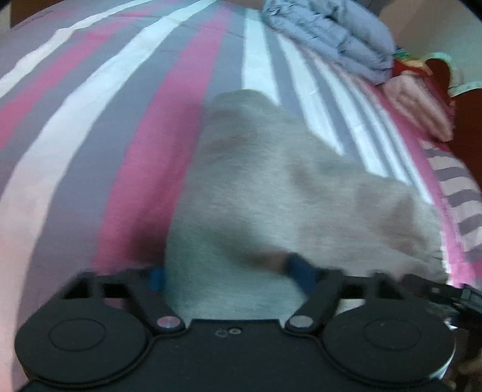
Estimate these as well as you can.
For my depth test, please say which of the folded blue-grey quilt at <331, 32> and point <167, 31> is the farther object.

the folded blue-grey quilt at <331, 32>

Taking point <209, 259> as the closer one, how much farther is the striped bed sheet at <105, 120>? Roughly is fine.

approximately 5 centimetres

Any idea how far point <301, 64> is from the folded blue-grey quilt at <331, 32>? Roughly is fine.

approximately 35 centimetres

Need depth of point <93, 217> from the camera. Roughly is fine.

approximately 13 centimetres

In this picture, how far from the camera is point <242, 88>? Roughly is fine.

approximately 28 centimetres

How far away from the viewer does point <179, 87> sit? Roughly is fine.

approximately 23 centimetres

